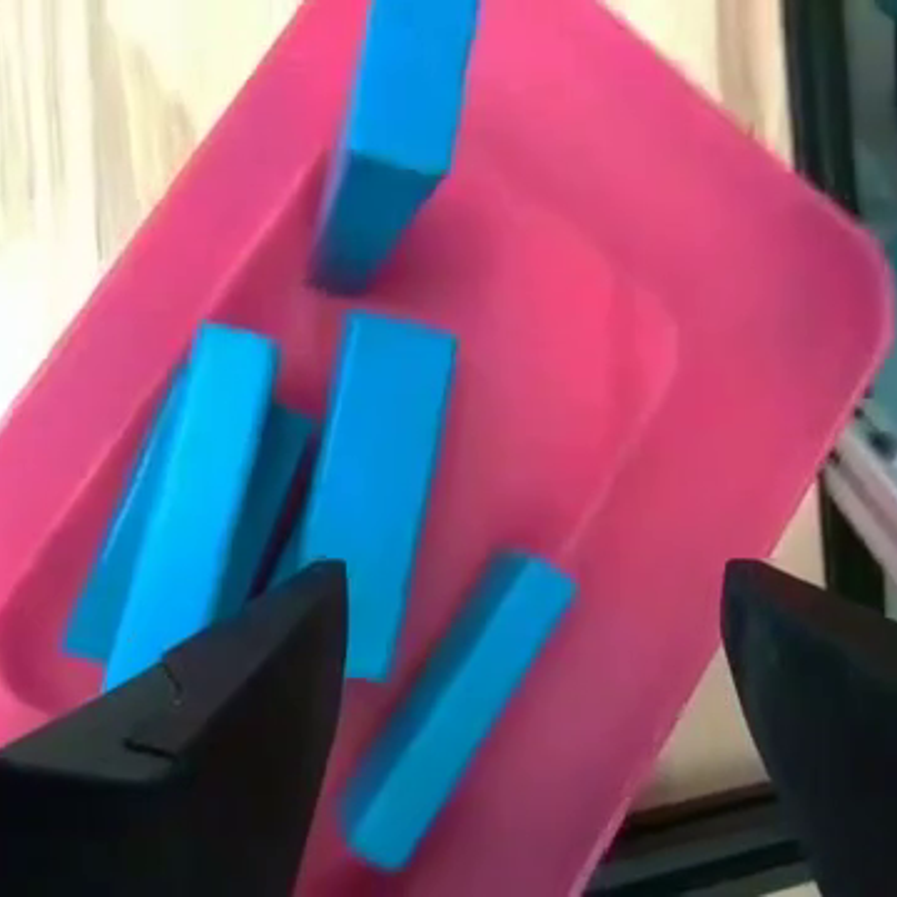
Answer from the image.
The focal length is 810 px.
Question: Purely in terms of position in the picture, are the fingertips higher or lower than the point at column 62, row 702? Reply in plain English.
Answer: The fingertips are higher in the picture.

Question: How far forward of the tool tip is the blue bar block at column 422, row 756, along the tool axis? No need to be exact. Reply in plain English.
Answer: Measured along the approach axis, the fingertips are short of the blue bar block at column 422, row 756 by 0.05 meters.

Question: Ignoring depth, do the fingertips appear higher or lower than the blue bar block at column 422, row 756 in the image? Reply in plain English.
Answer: In the image, the fingertips appear higher than the blue bar block at column 422, row 756.

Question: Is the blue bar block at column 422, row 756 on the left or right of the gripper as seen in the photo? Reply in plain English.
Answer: To center on the blue bar block at column 422, row 756, the arm must translate left.

